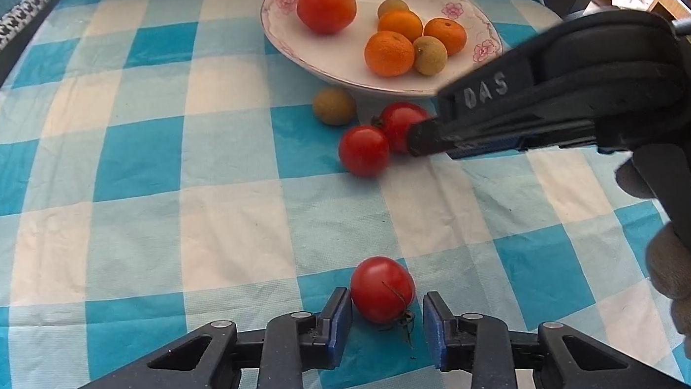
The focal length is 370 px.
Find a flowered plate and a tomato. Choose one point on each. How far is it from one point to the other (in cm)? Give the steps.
Flowered plate: pixel (334, 58), depth ≈ 24.2 cm
Tomato: pixel (380, 285), depth ≈ 15.7 cm
Offset across the image ≈ 14.6 cm
Depth offset = 24.2 - 15.7 = 8.5 cm
Total distance = √(offset across the image² + depth offset²) = √(14.6² + 8.5²) = 16.9 cm
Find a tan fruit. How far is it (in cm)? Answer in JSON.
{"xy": [429, 52], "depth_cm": 23.6}
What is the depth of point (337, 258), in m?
0.180
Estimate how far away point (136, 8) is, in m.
0.234
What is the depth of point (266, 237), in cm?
17.6
